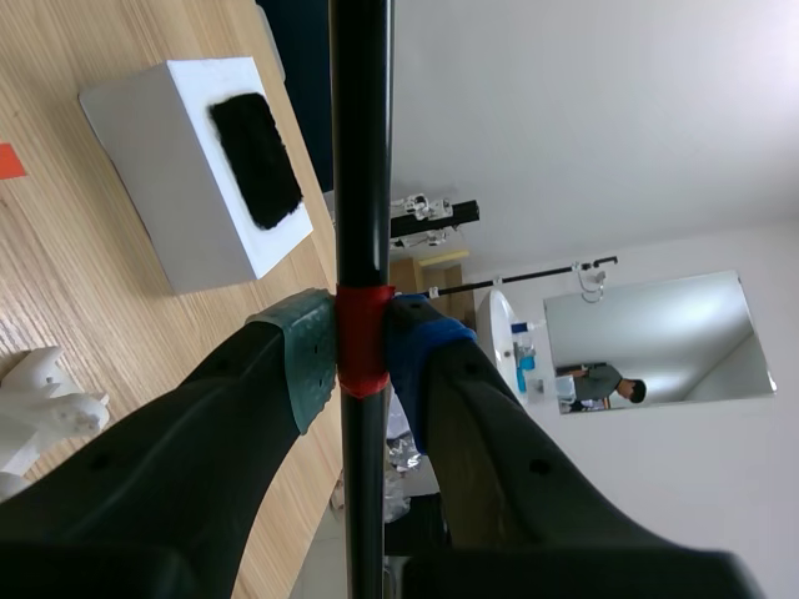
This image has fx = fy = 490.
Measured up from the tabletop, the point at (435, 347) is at 26.1 cm.
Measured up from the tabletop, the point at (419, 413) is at 25.5 cm.
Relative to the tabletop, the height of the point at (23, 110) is 0.0 cm.
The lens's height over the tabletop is 28.3 cm.
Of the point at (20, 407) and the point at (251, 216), the point at (20, 407) is lower.
